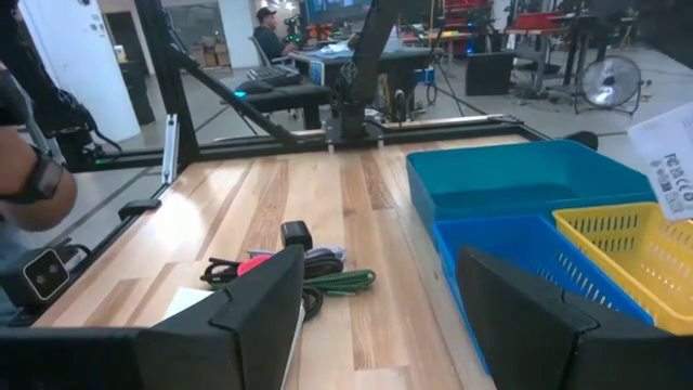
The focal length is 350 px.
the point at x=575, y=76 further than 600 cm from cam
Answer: Nope
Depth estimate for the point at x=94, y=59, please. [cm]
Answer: 333.4 cm
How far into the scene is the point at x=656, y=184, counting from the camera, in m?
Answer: 0.273 m
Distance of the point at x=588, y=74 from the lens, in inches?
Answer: 140.8 in
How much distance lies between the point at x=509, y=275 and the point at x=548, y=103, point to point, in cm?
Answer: 467.7 cm
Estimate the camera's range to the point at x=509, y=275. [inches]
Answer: 3.2 in
